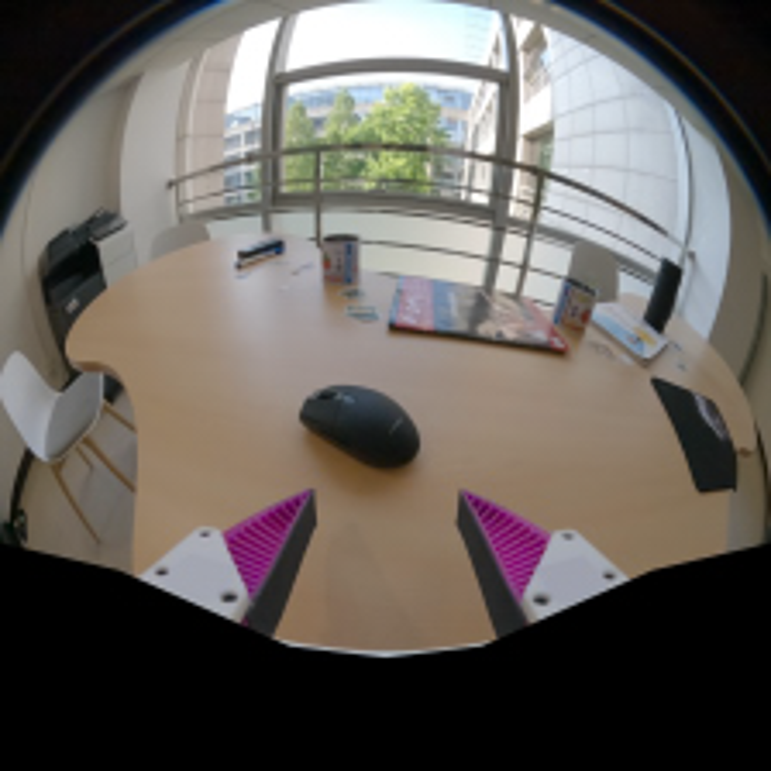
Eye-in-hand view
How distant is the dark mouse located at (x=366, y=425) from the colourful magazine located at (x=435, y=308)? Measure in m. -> 0.288 m
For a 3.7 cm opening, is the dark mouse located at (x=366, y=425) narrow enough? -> No
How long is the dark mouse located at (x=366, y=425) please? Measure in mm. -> 101 mm
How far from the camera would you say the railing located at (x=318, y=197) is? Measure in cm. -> 154.7 cm
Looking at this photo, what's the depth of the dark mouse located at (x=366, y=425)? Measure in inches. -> 9.2 in
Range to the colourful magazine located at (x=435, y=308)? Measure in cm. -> 46.1 cm
